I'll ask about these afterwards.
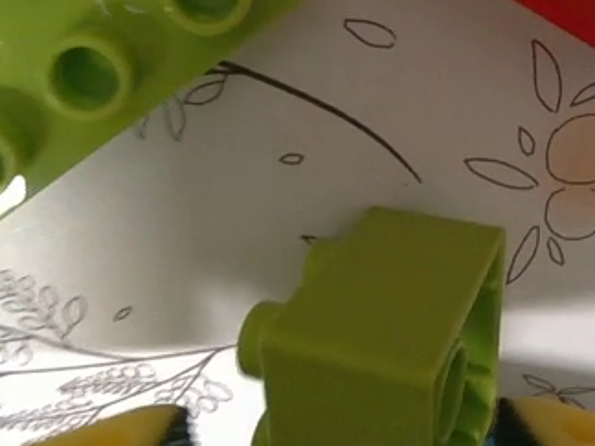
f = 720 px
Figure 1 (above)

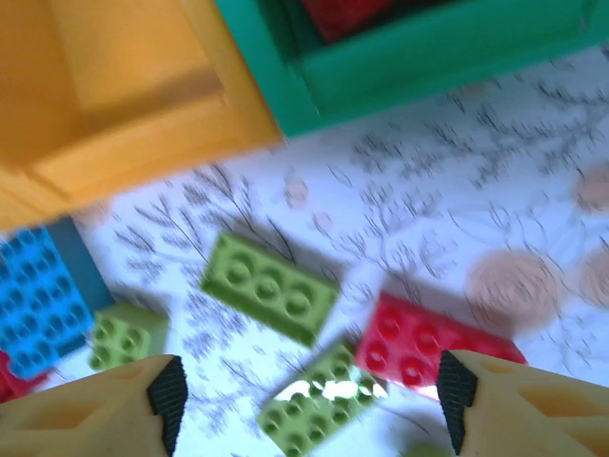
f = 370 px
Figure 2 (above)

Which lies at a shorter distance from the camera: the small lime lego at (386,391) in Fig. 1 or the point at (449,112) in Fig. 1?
the small lime lego at (386,391) in Fig. 1

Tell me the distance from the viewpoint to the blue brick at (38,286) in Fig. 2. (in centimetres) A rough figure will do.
20 cm

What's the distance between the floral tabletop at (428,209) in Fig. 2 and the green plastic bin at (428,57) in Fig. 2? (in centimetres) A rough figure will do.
7 cm

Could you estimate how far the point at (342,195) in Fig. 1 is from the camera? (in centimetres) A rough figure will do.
10 cm

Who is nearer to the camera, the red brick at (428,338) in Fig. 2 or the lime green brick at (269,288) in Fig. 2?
the red brick

